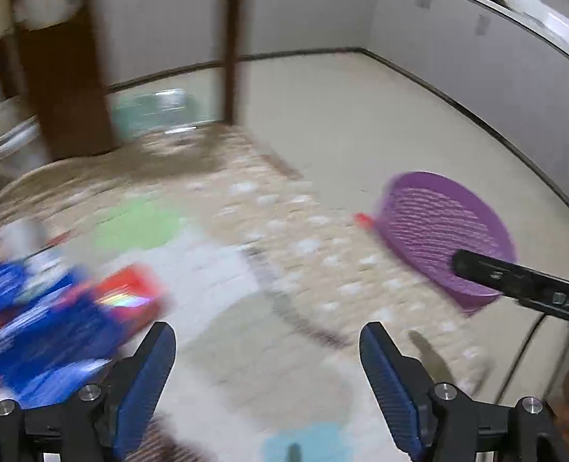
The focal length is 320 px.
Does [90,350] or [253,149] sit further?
[253,149]

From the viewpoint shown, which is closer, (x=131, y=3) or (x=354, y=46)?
(x=131, y=3)

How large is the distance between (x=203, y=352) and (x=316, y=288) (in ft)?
0.35

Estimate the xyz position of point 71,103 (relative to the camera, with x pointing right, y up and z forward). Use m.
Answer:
(-0.206, 0.128, 0.246)

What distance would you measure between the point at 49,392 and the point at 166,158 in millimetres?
292

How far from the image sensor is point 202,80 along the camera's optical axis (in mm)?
1439

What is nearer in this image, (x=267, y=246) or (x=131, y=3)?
(x=267, y=246)

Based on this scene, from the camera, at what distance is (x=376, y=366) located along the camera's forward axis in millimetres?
94

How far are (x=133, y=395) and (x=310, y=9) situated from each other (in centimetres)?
210.8

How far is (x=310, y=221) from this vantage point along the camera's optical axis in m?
0.31

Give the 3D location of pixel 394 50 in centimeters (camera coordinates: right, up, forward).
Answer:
(78.3, 127.3, 190.5)

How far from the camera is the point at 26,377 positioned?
0.13m

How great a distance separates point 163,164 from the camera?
1.160 feet

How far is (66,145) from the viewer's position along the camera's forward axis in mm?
271

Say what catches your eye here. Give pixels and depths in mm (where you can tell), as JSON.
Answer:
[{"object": "purple basket", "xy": [443, 230], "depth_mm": 481}, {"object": "patterned tablecloth", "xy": [271, 365], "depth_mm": 220}, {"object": "red mat", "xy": [365, 221]}, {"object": "dark wooden chair", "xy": [62, 69], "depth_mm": 217}]

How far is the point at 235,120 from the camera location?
0.39 m

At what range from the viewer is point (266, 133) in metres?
1.20

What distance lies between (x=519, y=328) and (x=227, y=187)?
97.2 centimetres
